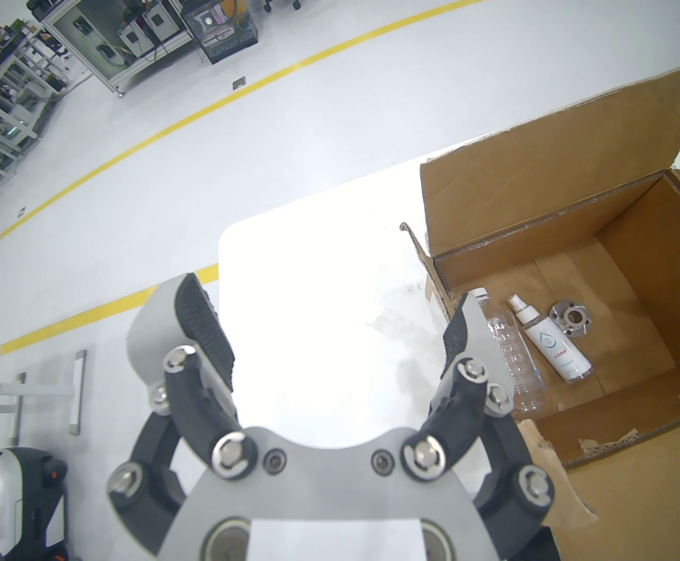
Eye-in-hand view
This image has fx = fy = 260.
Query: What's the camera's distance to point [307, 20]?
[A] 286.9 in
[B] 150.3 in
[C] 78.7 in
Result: C
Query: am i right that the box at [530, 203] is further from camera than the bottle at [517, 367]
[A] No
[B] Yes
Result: A
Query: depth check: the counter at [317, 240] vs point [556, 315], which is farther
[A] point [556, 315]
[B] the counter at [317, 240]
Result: B
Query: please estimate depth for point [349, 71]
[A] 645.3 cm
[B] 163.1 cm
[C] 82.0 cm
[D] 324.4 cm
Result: B
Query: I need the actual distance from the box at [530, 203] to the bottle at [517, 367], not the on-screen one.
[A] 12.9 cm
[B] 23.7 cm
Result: B
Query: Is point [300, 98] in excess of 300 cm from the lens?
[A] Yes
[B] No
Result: B
